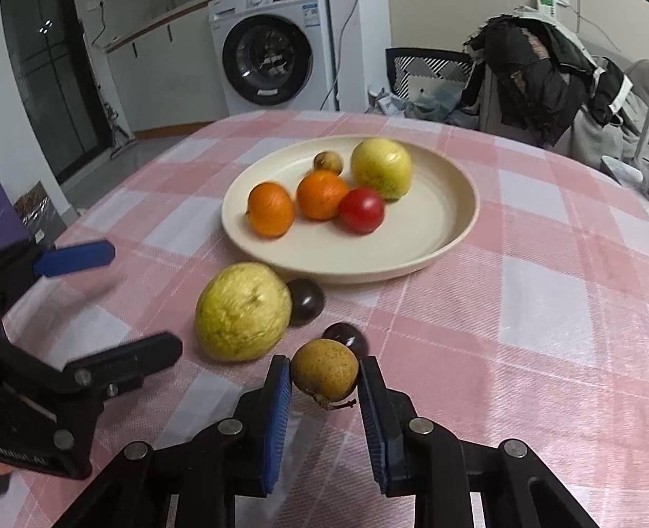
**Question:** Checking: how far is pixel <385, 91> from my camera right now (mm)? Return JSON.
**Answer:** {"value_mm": 1365}

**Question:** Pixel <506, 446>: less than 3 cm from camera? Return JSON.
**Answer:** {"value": false}

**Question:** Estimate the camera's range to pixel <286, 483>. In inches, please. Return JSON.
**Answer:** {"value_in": 4.5}

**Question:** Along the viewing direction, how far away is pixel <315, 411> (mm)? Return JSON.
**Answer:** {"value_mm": 138}

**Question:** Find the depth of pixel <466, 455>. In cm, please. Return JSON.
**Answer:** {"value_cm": 6.3}

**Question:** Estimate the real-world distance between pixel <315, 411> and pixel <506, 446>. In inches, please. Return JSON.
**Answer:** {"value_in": 3.8}

